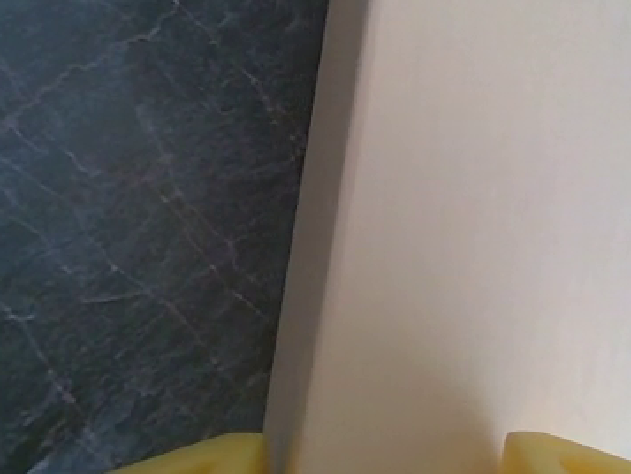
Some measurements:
1. How much distance separates the camera from the box @ (615, 137) (cm)?
9 centimetres
2. Range to the spot at pixel (561, 73) (cm)?
9 centimetres
3. Check whether the spot at pixel (479, 338) lies at a greater depth than the spot at pixel (248, 322).
Nope
4. Camera-to-spot at pixel (315, 91) range (cm)?
12 centimetres
5. What is the distance between the spot at pixel (561, 73) and the spot at pixel (479, 338), measured point to point (cm)?
4 centimetres
6. Measure the box @ (615, 137) to the spot at pixel (248, 322), straight line. (in cm)
7 centimetres
